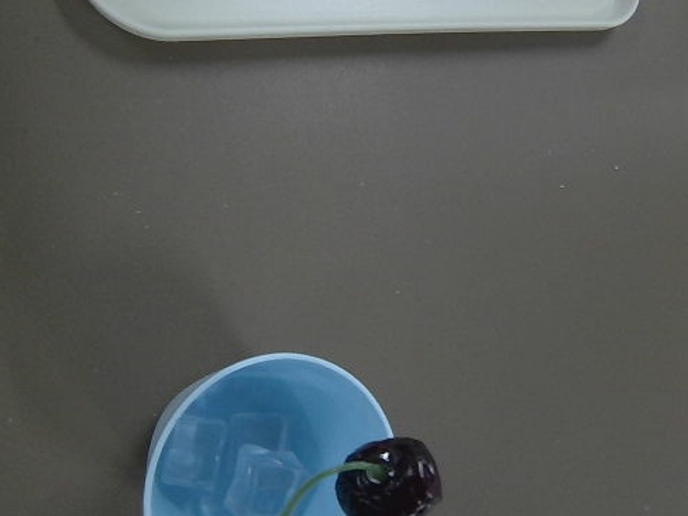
(1) How far does the camera sit from the spot at pixel (x=195, y=474) in millimetres?
Solution: 253 mm.
(2) Check: the spot at pixel (x=243, y=65) nearer than 600 mm to camera? Write 1 for yes and 0 for no.
Solution: 1
(3) Range to the spot at pixel (x=363, y=324) in millimetres?
Solution: 296 mm.
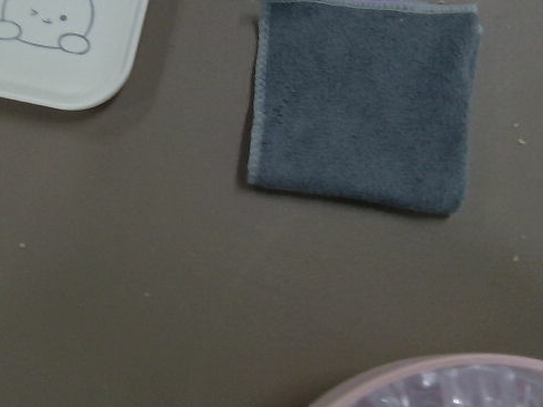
(4) How far does the camera sit from the spot at pixel (x=502, y=27) in millimetres?
Solution: 320 mm.
(5) Check: the spot at pixel (x=489, y=182) nearer than 140 mm to camera? Write 1 for yes and 0 for no.
Solution: 0
(6) Range to the spot at pixel (x=384, y=218) in millimetres?
Solution: 303 mm.
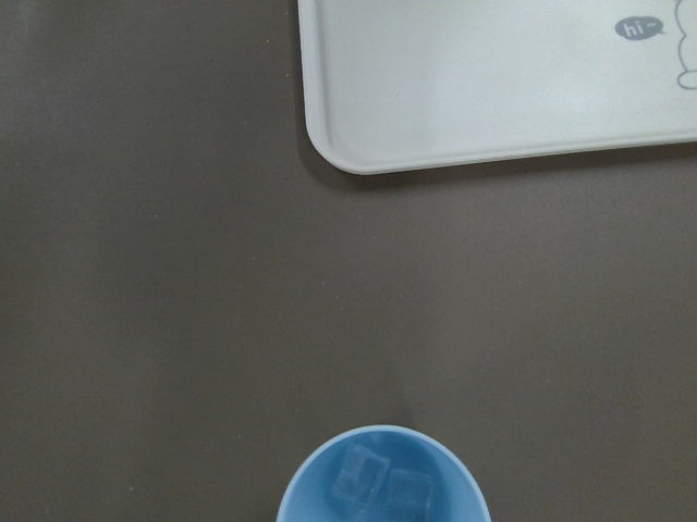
(7) How far does the camera sit from the spot at pixel (x=454, y=350) in millimetres?
Solution: 268 mm.
(8) Check: the spot at pixel (x=638, y=450) nearer than 100 mm to camera? Write 1 for yes and 0 for no.
Solution: 0
(9) Range to the spot at pixel (x=219, y=114) in millimetres?
Solution: 306 mm.
